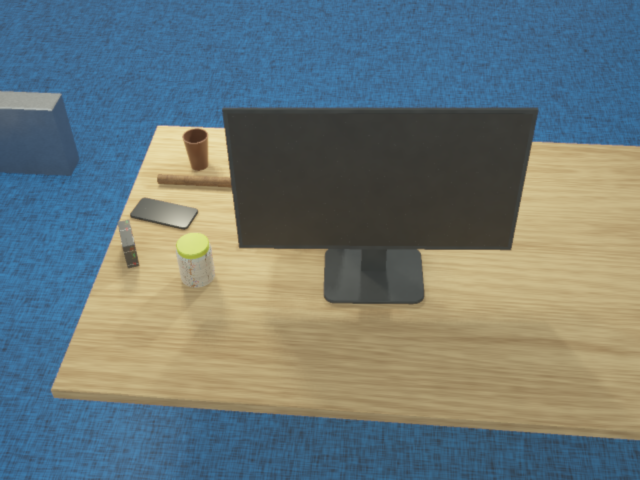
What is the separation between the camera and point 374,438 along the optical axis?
96.29 inches

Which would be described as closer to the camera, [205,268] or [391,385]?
[391,385]

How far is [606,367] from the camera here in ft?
5.431

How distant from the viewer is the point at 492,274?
1847 millimetres

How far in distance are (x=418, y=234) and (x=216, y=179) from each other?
22.88 inches

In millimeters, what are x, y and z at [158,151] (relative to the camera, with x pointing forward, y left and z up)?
(2197, 428, 235)

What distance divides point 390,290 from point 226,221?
0.450m

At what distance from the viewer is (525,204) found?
2014mm

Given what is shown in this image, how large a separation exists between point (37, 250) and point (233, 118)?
175.3cm

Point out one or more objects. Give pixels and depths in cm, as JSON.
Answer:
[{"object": "monitor", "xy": [377, 187], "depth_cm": 166.6}, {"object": "box", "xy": [128, 244], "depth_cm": 184.1}]

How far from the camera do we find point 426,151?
1600 mm

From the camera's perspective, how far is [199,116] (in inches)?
143.64

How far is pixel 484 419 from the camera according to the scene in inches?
61.92

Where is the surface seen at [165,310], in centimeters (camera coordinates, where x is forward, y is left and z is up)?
(178.9, 33.4, -15.2)

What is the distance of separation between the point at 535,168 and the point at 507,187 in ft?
1.627

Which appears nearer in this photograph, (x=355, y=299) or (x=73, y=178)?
(x=355, y=299)

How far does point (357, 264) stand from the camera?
1.864 m

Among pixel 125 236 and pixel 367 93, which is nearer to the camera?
pixel 125 236
